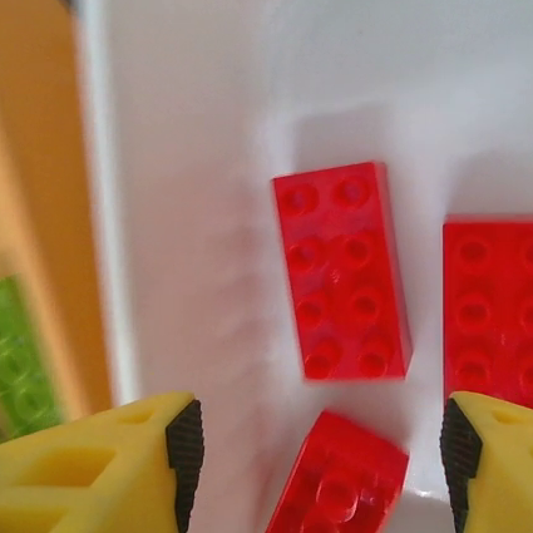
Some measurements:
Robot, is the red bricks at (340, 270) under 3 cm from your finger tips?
no
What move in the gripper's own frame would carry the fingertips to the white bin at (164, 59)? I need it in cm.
3.8 cm to the left, 5.8 cm up and 5.7 cm forward
